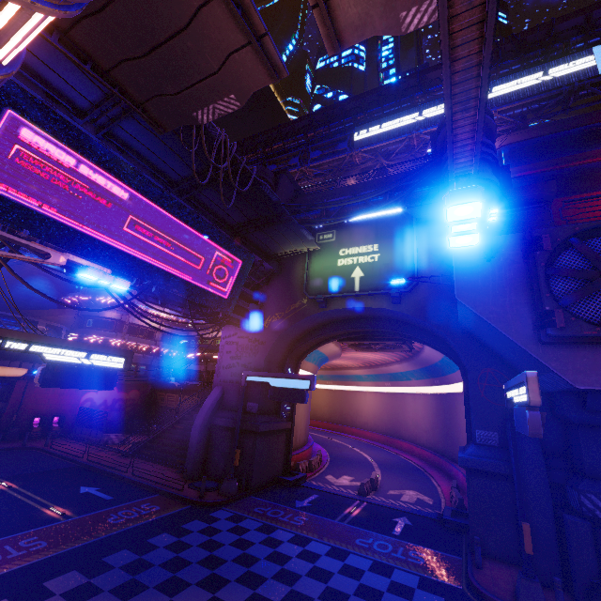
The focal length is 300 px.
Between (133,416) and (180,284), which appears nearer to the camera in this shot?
(180,284)

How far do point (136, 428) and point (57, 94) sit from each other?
34.7m

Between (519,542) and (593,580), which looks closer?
(593,580)

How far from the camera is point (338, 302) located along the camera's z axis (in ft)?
68.5

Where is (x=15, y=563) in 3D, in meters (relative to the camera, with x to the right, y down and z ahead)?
(-9.66, 8.93, 10.19)

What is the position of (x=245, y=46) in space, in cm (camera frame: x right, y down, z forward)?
(-110, -509, 602)

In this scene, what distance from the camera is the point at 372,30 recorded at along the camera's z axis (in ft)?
18.1

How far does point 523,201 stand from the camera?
56.6 ft

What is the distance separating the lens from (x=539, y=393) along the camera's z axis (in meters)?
7.72

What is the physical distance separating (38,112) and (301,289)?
1630 cm

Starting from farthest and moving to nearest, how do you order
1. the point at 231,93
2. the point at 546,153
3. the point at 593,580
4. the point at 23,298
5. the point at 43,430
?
the point at 23,298
the point at 546,153
the point at 43,430
the point at 593,580
the point at 231,93

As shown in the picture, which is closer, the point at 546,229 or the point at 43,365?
the point at 43,365

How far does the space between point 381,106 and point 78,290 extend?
156 feet

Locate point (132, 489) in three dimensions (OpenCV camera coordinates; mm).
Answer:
(-10006, 11295, 17938)

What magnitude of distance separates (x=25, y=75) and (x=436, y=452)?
41.5 m

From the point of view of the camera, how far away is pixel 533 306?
11.2 metres

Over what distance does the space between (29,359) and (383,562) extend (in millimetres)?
37534

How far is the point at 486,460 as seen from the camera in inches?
555

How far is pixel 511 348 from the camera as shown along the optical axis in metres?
12.7

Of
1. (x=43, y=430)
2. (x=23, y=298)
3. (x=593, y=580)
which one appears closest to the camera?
(x=593, y=580)

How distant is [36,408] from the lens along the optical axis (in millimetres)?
28516

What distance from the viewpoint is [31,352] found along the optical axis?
988 centimetres

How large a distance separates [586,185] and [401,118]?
73.2 feet
